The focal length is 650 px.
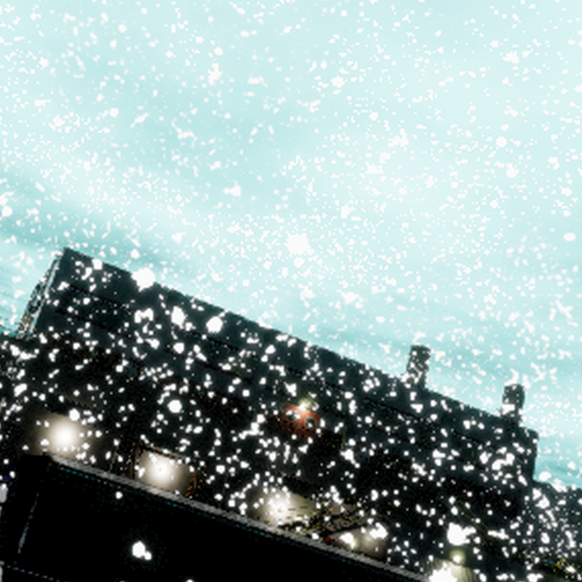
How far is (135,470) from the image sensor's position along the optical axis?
4204cm

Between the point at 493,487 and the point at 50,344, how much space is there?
120 feet

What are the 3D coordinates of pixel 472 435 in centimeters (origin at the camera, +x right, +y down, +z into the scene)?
(1345, 1112, 5672)

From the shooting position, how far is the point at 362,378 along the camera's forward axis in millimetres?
52613

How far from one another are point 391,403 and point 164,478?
1866 cm

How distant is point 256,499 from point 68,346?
1686 cm

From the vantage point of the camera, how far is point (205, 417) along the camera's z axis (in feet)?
153

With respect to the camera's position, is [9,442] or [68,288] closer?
[9,442]

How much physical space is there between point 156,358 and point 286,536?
29265mm

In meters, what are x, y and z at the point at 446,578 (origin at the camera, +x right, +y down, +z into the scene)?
(0.89, 1.77, 4.57)

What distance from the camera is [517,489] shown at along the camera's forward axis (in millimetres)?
57918

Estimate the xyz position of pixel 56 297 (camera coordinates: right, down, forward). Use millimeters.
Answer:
(-16092, 555, 42555)

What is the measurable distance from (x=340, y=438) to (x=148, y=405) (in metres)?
14.9

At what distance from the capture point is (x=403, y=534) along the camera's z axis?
43.0 meters

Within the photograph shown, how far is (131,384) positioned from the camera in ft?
135

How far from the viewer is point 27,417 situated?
4106 cm

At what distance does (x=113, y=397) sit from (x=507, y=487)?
32.4m

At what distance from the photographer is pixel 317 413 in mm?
50728

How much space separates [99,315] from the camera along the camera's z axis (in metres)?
44.1
